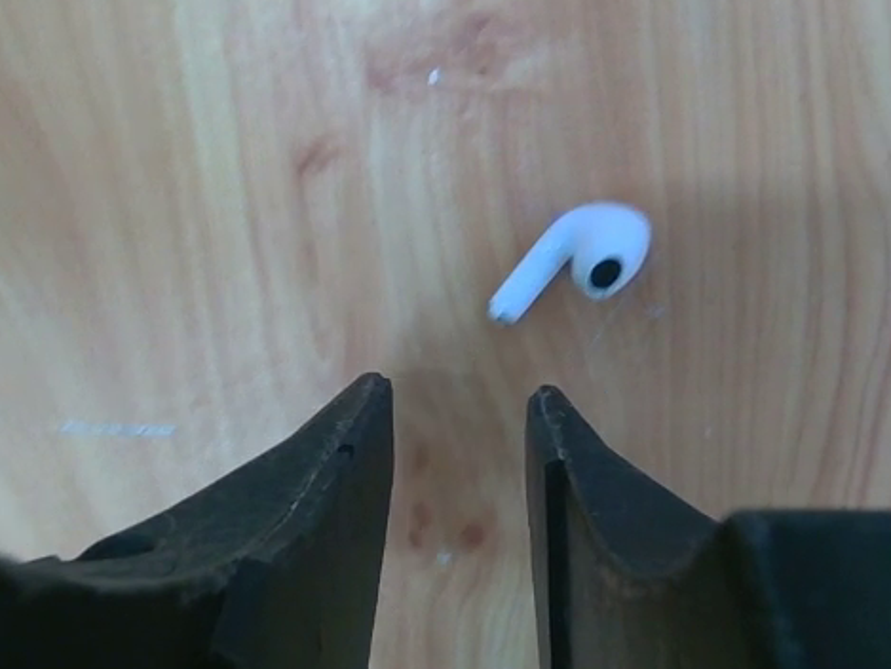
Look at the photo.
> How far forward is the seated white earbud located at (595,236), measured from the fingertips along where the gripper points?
0.022 m
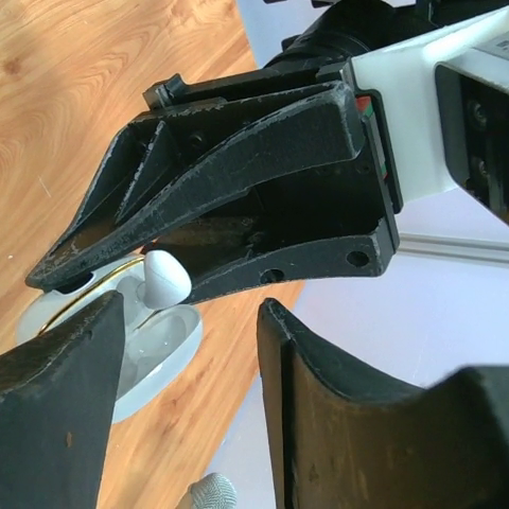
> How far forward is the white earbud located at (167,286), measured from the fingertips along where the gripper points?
0.010 m
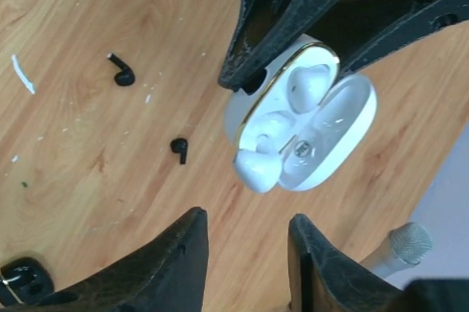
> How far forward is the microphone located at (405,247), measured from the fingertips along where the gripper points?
0.164 m
